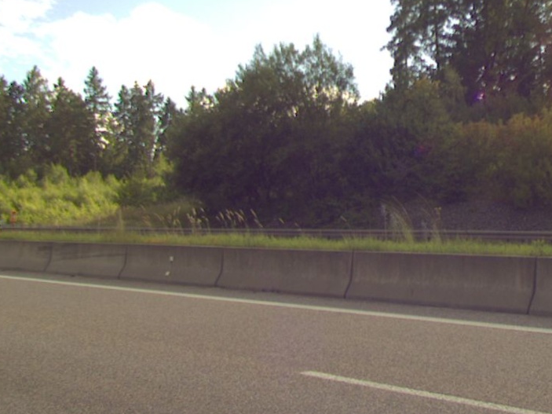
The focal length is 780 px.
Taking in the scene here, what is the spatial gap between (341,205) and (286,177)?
7.34 m

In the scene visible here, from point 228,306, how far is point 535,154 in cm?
2782

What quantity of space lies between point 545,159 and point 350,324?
28961mm

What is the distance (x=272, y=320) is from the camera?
36.4ft

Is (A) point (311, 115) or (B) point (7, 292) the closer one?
(B) point (7, 292)

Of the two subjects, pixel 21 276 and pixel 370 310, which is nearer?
pixel 370 310

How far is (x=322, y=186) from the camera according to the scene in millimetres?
46215

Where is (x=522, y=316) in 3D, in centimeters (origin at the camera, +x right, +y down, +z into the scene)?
(345, 149, 1068)

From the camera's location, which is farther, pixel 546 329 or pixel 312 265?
pixel 312 265

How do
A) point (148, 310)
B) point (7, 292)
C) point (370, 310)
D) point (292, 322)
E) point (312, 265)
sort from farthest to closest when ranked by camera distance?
point (7, 292)
point (312, 265)
point (148, 310)
point (370, 310)
point (292, 322)

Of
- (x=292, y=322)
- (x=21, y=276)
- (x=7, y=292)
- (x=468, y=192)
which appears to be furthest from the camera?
(x=468, y=192)

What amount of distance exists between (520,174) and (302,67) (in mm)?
15521

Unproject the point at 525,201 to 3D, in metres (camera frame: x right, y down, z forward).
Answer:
(11.83, -0.24, 36.18)

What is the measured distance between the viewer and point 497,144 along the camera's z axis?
130ft

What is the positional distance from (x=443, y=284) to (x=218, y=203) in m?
39.1

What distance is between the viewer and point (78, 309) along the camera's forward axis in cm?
1315

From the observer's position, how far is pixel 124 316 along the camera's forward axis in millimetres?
11961

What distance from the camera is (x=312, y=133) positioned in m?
45.4

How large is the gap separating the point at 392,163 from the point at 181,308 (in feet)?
105

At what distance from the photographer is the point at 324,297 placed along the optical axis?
13.6m

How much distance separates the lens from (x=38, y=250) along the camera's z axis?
2157 centimetres

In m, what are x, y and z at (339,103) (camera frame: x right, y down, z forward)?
(3.81, -5.88, 45.61)

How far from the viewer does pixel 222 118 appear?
157 ft
